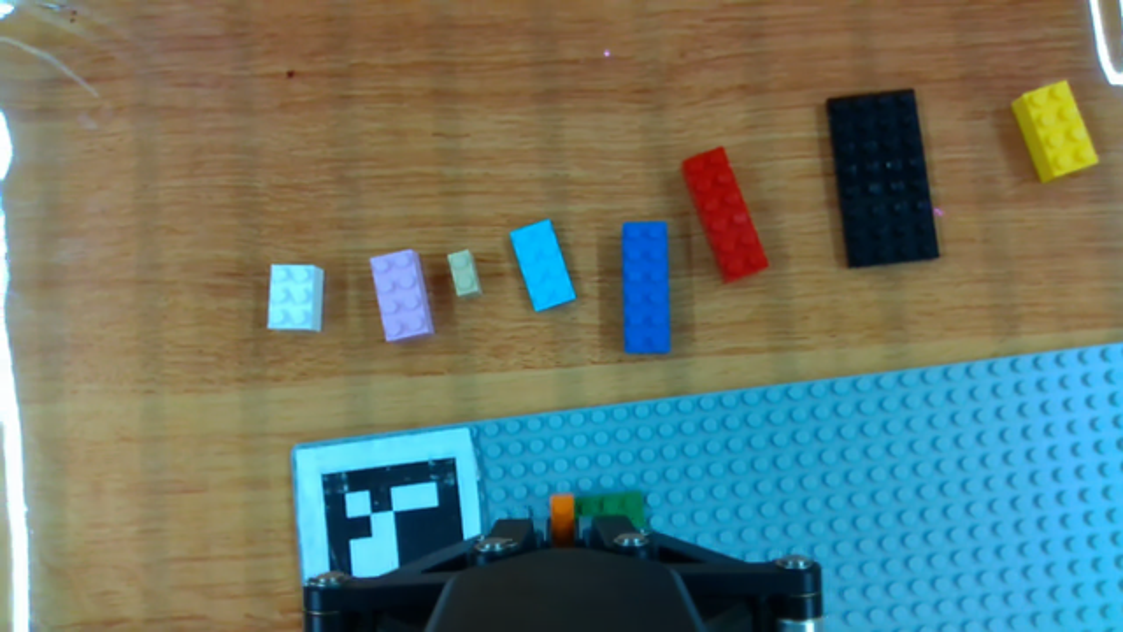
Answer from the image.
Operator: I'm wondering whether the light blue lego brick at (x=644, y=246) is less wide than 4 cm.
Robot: yes
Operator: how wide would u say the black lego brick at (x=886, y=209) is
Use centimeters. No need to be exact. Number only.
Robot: 3
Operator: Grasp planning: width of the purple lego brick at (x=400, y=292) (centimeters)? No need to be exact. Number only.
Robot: 2
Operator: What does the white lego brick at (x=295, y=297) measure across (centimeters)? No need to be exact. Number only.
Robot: 2
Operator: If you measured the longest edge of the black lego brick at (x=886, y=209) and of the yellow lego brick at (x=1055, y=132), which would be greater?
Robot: black lego brick
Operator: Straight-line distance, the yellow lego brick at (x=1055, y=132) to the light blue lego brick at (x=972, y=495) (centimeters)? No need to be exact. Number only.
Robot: 13
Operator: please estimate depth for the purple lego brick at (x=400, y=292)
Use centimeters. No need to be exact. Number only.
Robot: 29
